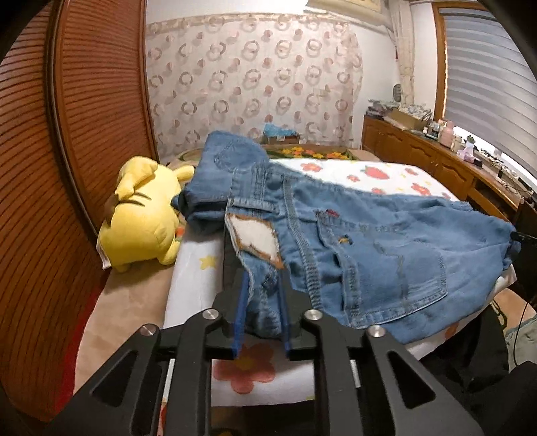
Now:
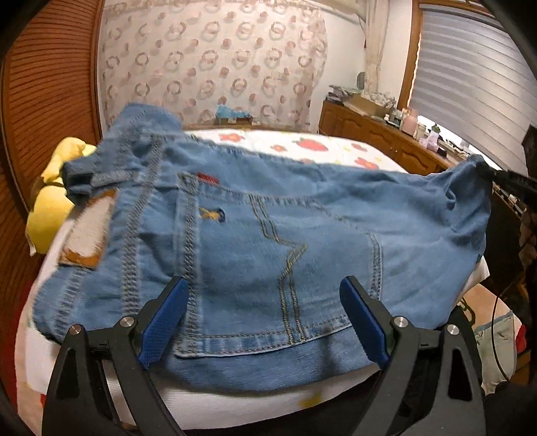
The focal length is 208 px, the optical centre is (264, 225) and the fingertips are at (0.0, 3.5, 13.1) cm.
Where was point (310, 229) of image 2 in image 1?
[401, 247]
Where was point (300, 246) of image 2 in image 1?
[401, 256]
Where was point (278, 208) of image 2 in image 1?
[377, 234]
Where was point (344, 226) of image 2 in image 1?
[419, 244]
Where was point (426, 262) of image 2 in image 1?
[470, 265]
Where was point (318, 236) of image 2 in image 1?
[407, 251]
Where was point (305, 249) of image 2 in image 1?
[404, 258]
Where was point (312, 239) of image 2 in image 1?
[405, 252]
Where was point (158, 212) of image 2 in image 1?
[310, 238]
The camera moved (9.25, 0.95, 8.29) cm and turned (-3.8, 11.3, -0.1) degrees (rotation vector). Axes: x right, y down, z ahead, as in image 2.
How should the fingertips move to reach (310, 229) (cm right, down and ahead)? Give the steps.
Same point in image 1: (401, 247)
Lens distortion: too large to triangulate
Estimated depth ≈ 18.9 cm
Right of the camera = (x − centre x) × depth / focal length = (310 − 264) × 18.9 / 208 = 4.2 cm
Down from the camera = (y − centre y) × depth / focal length = (229 − 225) × 18.9 / 208 = 0.4 cm
Offset = (right, down, depth) − fingertips = (4.2, 0.4, 18.9) − (0.0, 3.5, 13.1) = (4.2, -3.1, 5.8) cm
Between the fingers? no
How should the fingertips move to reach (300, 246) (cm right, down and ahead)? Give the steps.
Same point in image 1: (401, 256)
Lens distortion: too large to triangulate
Estimated depth ≈ 16.9 cm
Right of the camera = (x − centre x) × depth / focal length = (300 − 264) × 16.9 / 208 = 2.9 cm
Down from the camera = (y − centre y) × depth / focal length = (246 − 225) × 16.9 / 208 = 1.7 cm
Offset = (right, down, depth) − fingertips = (2.9, 1.7, 16.9) − (0.0, 3.5, 13.1) = (2.9, -1.8, 3.8) cm
Between the fingers? no
